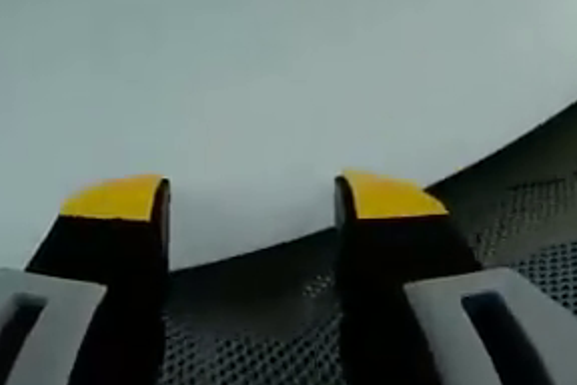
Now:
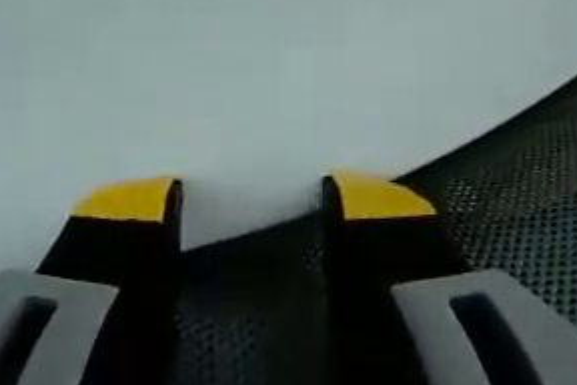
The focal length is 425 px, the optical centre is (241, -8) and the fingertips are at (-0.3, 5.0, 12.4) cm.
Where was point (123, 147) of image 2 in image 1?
[120, 164]
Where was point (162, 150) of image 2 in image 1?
[156, 162]
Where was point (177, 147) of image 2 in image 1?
[171, 160]
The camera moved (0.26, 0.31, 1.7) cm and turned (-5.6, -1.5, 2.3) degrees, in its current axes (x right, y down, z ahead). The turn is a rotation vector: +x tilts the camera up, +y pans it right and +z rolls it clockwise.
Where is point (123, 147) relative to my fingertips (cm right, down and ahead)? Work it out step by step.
Match in image 1: (120, 164)
Lens distortion: too large to triangulate
Depth by eye: about 13.2 cm
Right of the camera: about -4.0 cm
Down from the camera: about 5.2 cm
From the fingertips = (right, down, depth) - fingertips = (-4.0, 5.2, 13.2) - (-0.3, 5.0, 12.4) = (-3.7, 0.2, 0.8) cm
Would closing now pinch that exact spot? maybe
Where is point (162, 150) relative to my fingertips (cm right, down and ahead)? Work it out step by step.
Match in image 1: (156, 162)
Lens distortion: too large to triangulate
Depth by eye: about 13.1 cm
Right of the camera: about -2.6 cm
Down from the camera: about 5.2 cm
From the fingertips = (right, down, depth) - fingertips = (-2.6, 5.2, 13.1) - (-0.3, 5.0, 12.4) = (-2.3, 0.2, 0.7) cm
Would closing now pinch that exact spot? maybe
